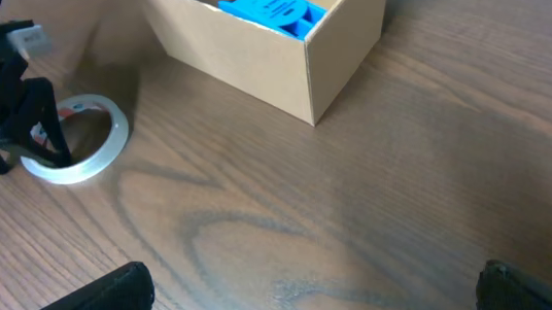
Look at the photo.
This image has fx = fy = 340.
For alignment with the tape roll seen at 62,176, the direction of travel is left.
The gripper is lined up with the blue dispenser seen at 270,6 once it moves 4.5 cm left and 7.9 cm up.
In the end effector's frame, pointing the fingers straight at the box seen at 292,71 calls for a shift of 1.6 cm left and 3.1 cm up.
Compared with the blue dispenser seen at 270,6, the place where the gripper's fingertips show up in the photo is lower.
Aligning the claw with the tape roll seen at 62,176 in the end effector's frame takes 22.4 cm left and 6.0 cm down.
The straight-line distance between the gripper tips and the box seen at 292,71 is 19.7 cm.
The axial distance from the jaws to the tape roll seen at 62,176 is 19.2 cm.
